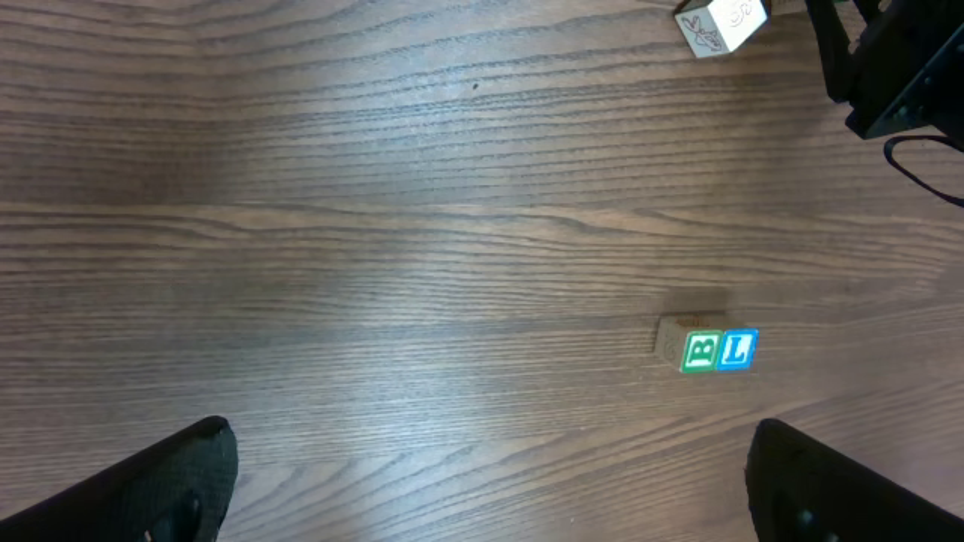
Which side should I shove the blue-L block at (741, 339) from, left or right, so it slides out of the frame across the more distant side edge?
right
What sign is the blue-L block at (741, 339)'s horizontal offset from centre if rightward counts as positive, negative or positive?
positive
